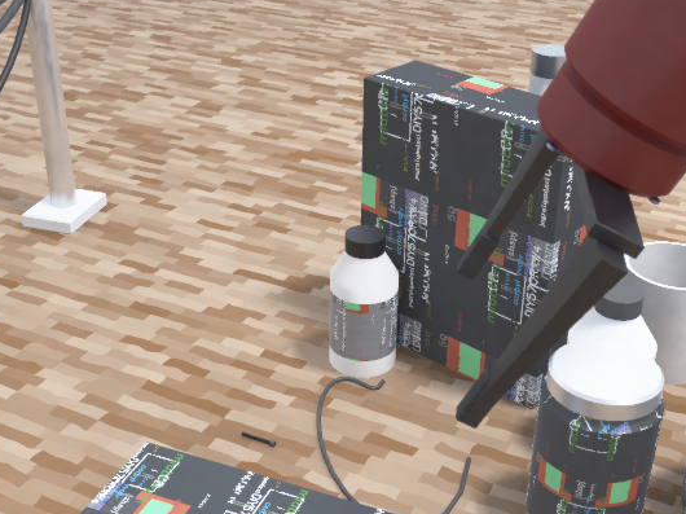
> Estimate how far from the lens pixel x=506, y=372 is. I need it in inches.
14.7 inches.
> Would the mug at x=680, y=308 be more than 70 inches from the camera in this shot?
No.
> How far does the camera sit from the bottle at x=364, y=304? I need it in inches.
29.8 inches.
